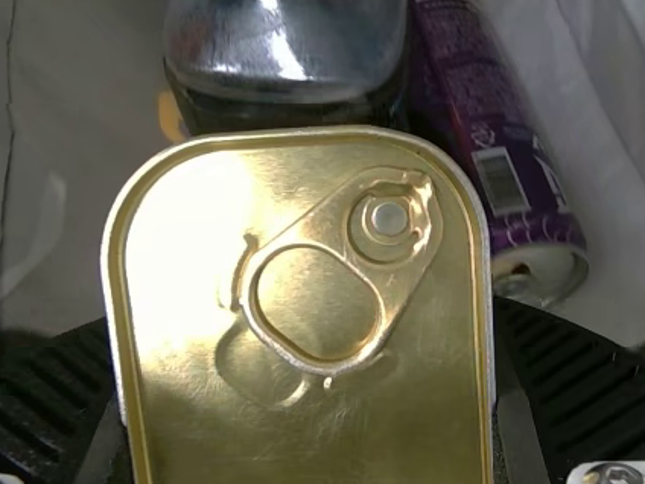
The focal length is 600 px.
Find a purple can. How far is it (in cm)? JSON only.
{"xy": [467, 110], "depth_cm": 21.4}
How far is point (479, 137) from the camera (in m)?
0.21
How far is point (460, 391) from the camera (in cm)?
8.7
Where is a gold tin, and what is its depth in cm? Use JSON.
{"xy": [298, 285], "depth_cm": 8.5}
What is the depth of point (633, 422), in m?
0.08
